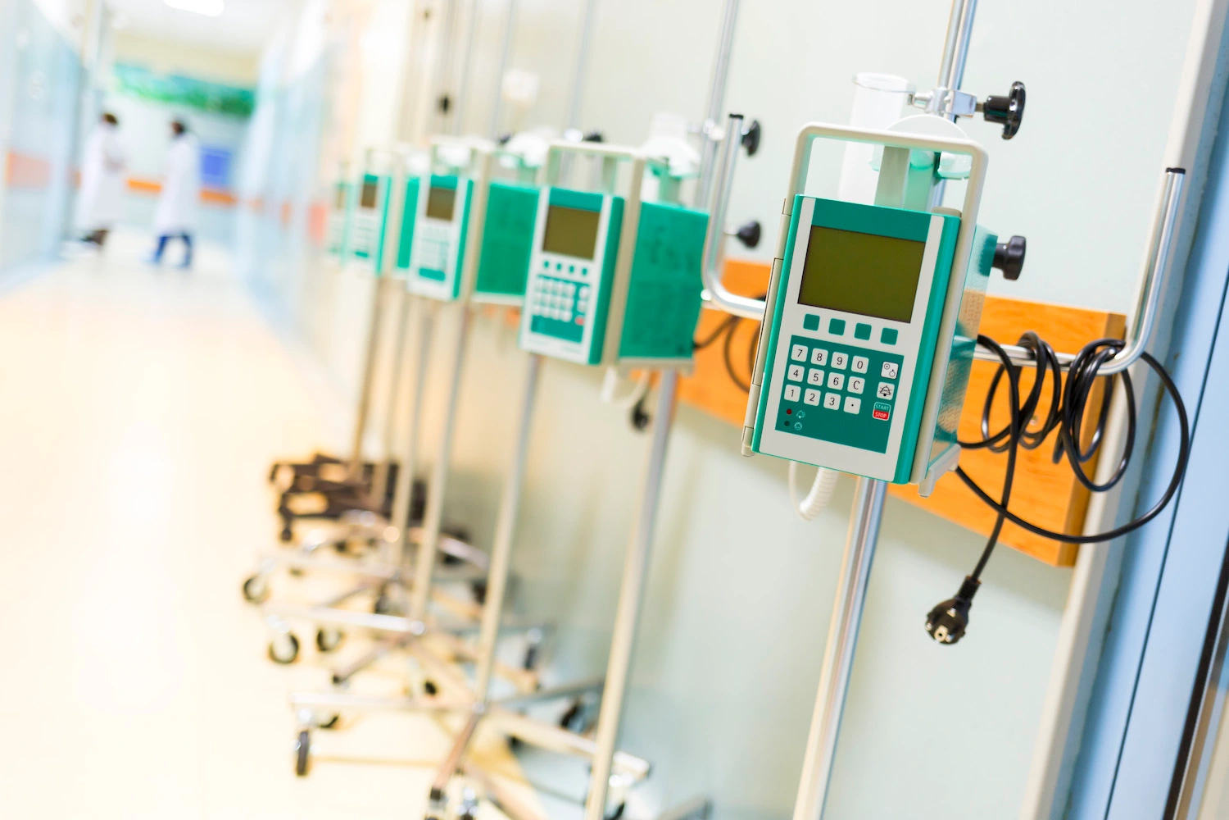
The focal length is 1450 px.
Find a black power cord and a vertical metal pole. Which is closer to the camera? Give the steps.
Black power cord: at (1066, 446), depth ≈ 117.9 cm
Vertical metal pole: at (504, 536), depth ≈ 202.6 cm
Compare the depths: 117.9 < 202.6
Closer to the camera: black power cord
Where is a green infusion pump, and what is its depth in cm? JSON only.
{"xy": [874, 330], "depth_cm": 107.3}
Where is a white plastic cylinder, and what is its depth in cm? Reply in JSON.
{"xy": [870, 115], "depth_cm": 123.2}
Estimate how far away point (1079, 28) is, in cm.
135.7
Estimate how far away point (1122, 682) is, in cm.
128.7
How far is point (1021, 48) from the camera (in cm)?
142.9
